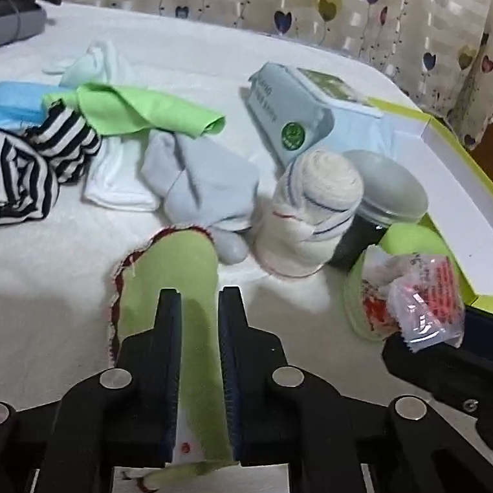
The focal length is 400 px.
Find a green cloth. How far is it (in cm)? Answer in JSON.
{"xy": [118, 111], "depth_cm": 25.2}
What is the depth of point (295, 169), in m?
0.20
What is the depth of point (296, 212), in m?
0.20
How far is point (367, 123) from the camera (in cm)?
29.1
